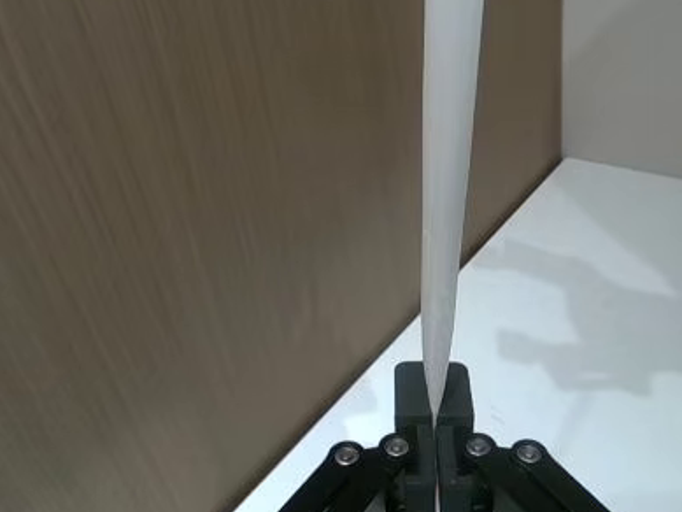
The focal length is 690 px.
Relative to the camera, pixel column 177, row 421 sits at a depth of 37.3 cm.
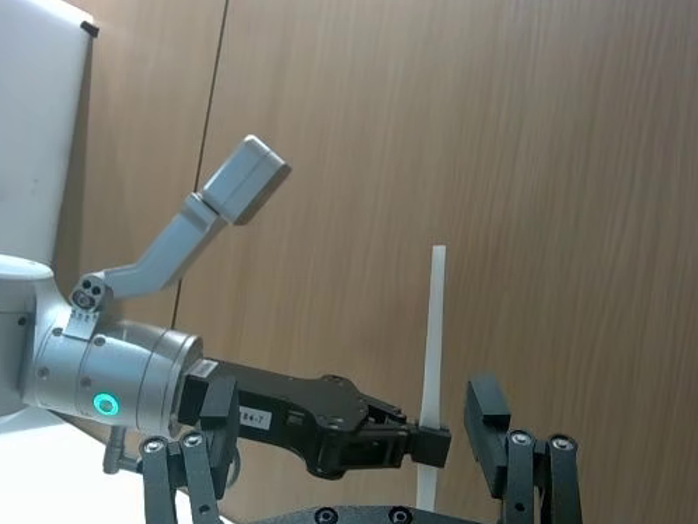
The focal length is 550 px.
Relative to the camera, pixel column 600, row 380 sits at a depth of 45.4 cm.
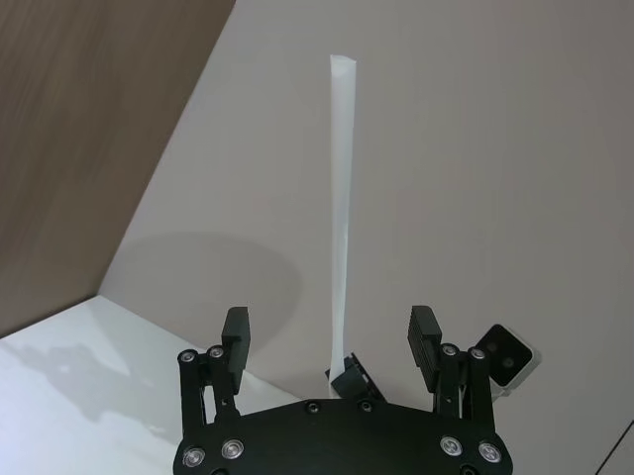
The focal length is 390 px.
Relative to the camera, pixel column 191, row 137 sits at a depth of 69.0 cm.
